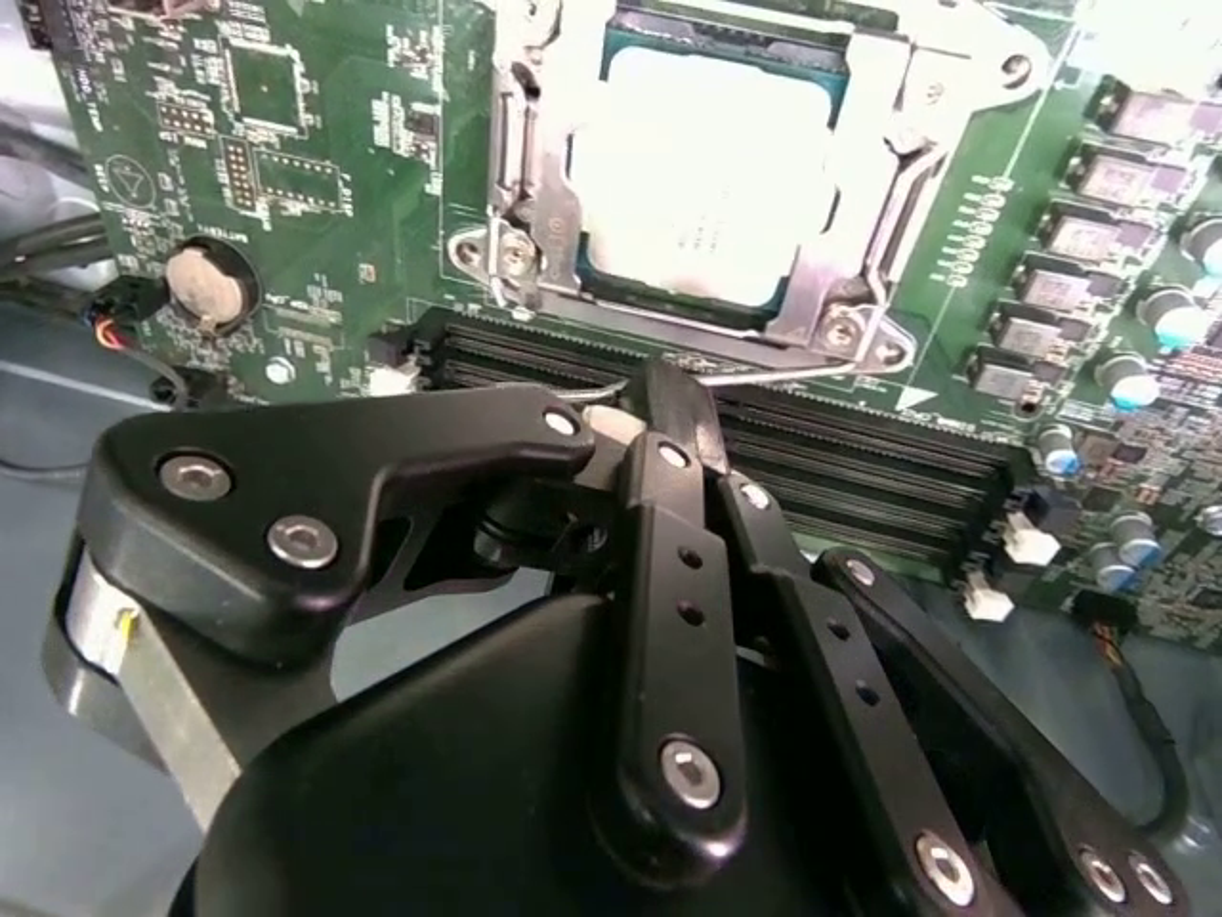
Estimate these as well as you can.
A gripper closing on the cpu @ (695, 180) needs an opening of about 5 cm.
